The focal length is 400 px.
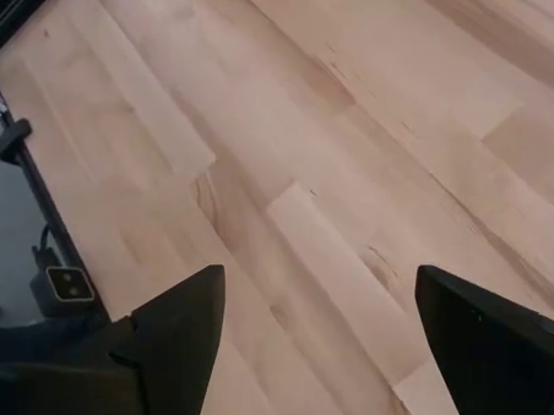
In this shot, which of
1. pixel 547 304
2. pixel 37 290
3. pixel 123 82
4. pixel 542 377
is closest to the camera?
pixel 542 377

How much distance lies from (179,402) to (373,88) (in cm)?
34.9

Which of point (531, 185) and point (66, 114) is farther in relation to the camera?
point (66, 114)

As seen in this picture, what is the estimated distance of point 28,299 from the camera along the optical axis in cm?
155.6

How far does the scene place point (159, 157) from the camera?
0.446 m

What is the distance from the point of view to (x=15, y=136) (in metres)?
0.531

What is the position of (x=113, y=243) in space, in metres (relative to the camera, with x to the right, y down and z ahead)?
(-0.180, 0.039, 0.442)

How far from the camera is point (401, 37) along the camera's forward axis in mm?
374

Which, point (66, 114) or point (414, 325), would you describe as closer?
point (414, 325)

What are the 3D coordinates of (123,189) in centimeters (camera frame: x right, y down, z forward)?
(-17.4, -2.1, 45.5)

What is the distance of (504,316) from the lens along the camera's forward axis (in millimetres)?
73

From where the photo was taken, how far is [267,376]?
346 mm

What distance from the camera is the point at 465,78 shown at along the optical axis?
34.3 cm

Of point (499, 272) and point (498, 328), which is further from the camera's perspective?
point (499, 272)

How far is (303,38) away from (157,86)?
181 mm

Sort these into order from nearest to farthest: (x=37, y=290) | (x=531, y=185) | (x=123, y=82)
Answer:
(x=531, y=185) < (x=37, y=290) < (x=123, y=82)

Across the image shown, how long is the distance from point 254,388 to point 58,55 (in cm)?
50.6

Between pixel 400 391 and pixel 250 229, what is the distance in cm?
18.9

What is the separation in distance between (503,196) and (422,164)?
6.8cm

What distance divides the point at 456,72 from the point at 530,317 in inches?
12.91

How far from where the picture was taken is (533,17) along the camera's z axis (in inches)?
13.12

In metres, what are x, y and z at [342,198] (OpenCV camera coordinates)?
(0.059, -0.008, 0.358)

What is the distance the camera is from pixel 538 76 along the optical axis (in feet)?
1.053
